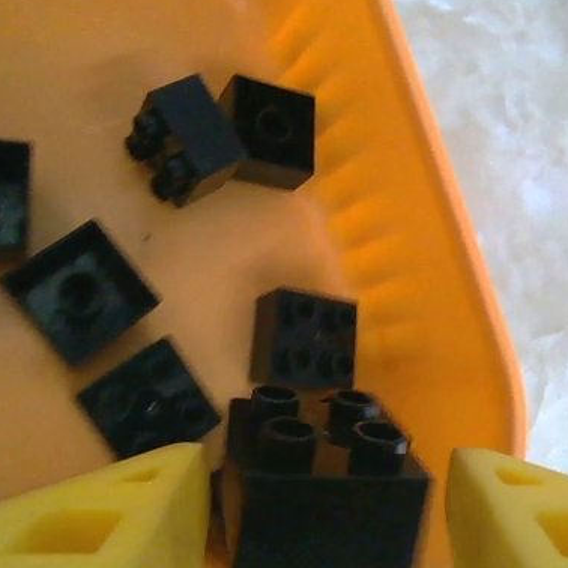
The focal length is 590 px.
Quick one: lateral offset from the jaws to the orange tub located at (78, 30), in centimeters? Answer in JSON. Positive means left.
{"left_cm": 8.7}
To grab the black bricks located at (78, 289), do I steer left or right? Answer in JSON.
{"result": "left"}
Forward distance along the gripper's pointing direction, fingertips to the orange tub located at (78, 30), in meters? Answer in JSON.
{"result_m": 0.149}
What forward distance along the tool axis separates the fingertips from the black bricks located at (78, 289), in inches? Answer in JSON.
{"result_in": 3.1}
